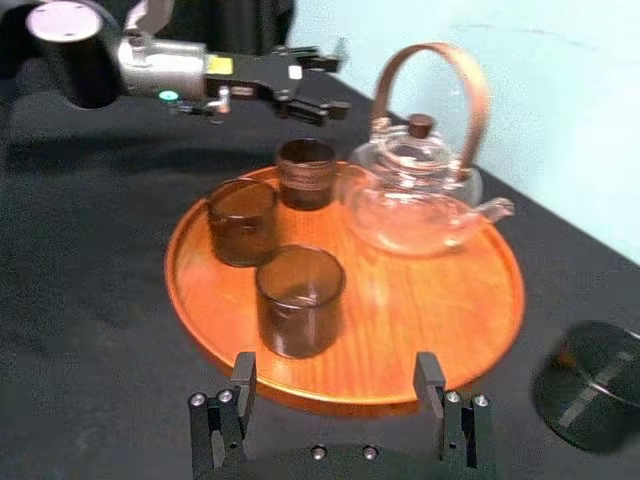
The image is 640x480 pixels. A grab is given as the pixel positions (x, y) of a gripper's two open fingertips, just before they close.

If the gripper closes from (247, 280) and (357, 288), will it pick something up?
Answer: Yes

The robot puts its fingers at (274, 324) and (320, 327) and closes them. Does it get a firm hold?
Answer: No

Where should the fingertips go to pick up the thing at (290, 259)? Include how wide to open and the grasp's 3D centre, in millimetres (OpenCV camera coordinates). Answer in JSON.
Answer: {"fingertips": [[242, 300], [356, 302]], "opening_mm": 86, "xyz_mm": [-17, 42, 299]}

